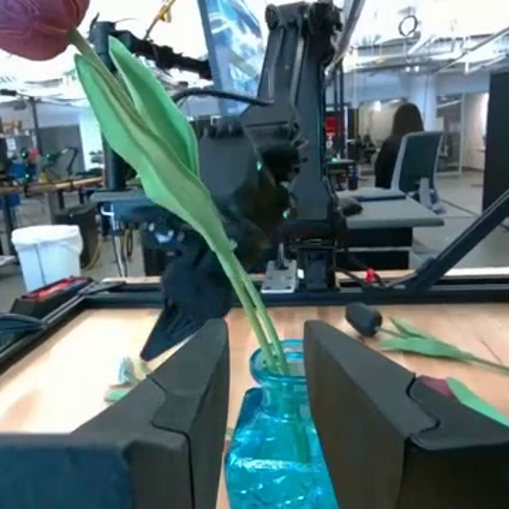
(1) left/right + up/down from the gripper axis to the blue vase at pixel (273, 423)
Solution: right: 1.3 cm / down: 9.5 cm
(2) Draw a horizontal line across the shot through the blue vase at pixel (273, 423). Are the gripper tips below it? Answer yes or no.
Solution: no
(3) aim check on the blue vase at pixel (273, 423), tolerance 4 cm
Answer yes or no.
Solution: no
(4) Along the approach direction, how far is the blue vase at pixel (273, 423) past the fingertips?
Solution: approximately 8.5 cm
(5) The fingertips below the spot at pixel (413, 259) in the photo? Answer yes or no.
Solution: yes
